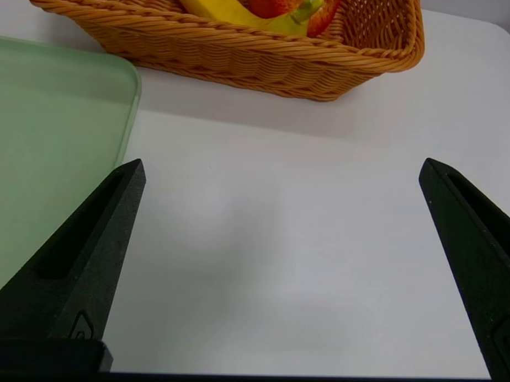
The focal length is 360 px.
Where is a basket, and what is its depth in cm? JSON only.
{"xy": [133, 16], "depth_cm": 24.0}
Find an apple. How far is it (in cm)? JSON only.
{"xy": [275, 3], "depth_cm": 29.2}
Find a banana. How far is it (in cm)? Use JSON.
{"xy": [209, 2], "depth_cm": 31.7}
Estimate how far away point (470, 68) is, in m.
0.400
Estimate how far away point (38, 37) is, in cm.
33.1
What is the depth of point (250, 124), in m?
0.322
